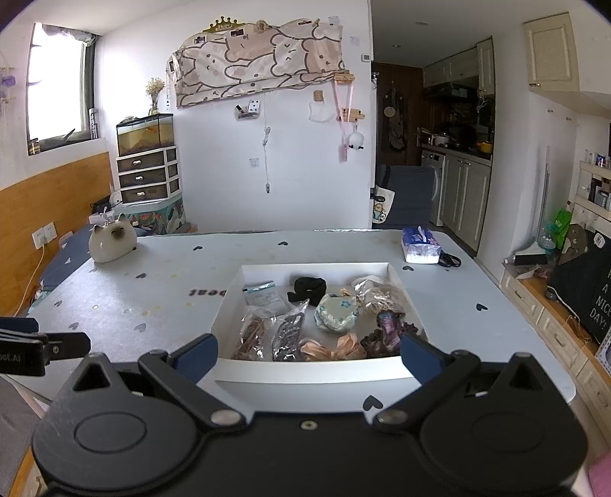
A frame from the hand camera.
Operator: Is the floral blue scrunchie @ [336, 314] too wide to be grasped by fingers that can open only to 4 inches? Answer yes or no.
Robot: no
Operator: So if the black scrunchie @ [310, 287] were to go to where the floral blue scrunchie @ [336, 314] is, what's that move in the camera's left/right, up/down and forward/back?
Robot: 1.6 inches to the right; 1.4 inches down; 3.8 inches back
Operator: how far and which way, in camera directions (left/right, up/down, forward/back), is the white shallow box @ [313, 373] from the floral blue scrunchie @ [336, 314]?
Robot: 1.5 inches to the left; 2.6 inches down; 3.4 inches back
